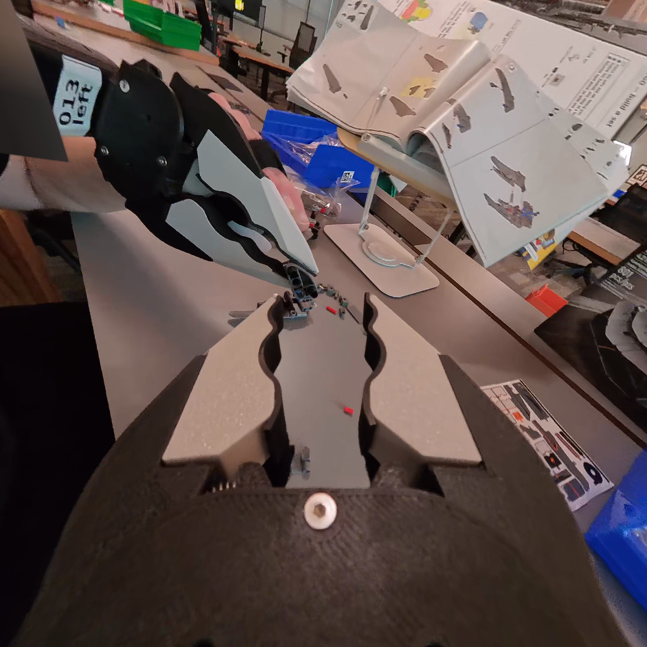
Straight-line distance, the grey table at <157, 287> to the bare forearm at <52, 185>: 15.2 cm.
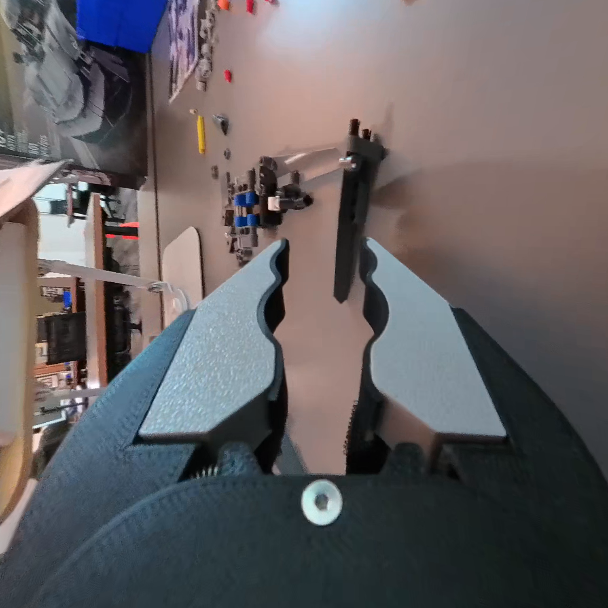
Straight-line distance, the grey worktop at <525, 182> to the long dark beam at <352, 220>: 8.1 cm.
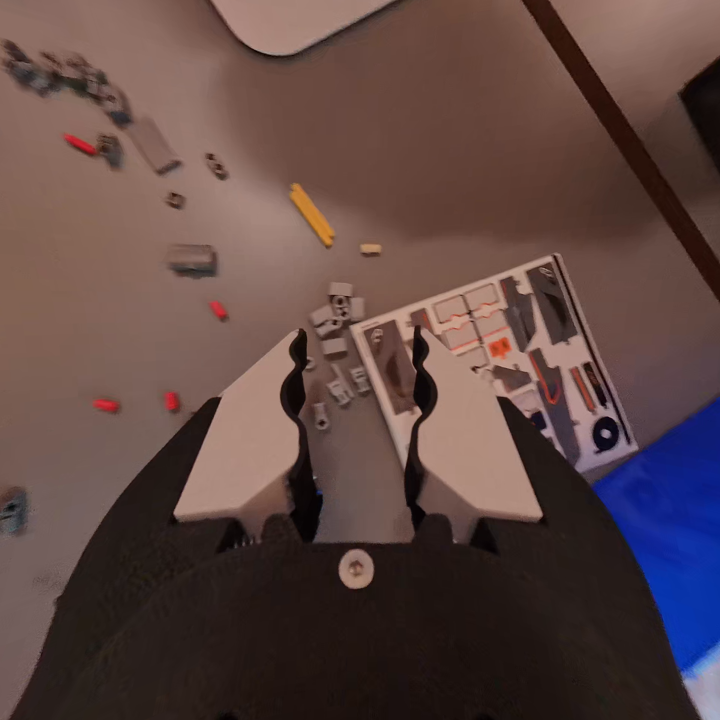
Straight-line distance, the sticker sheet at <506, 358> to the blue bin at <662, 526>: 11.2 cm.
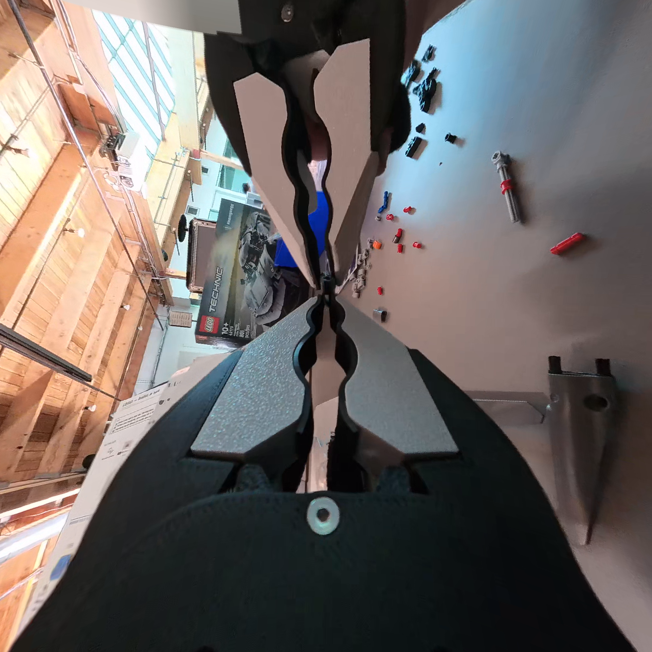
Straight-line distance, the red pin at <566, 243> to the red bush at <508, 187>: 6.6 cm.
